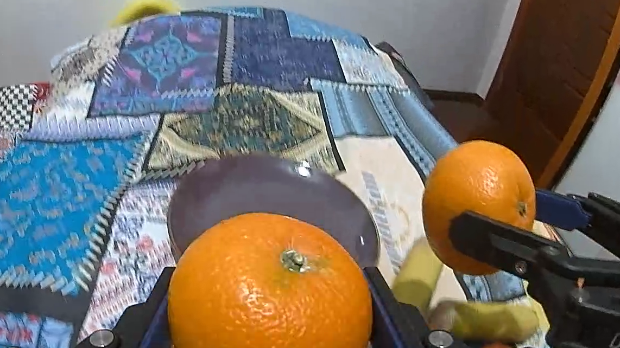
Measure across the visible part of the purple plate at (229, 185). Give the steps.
Real span ≈ 19.6 cm
Edges: (169, 204), (369, 212)
Apparent span = √((369 − 169)² + (212 − 204)²) = 200 px
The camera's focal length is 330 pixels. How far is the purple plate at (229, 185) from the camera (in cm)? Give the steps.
Depth = focal length × real span ÷ apparent span = 330 × 19.6 ÷ 200 = 32.3 cm
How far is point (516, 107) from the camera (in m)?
1.690
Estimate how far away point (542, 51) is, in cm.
140.3
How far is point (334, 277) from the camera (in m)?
0.089
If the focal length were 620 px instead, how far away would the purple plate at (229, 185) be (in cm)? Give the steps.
Depth = focal length × real span ÷ apparent span = 620 × 19.6 ÷ 200 = 60.8 cm
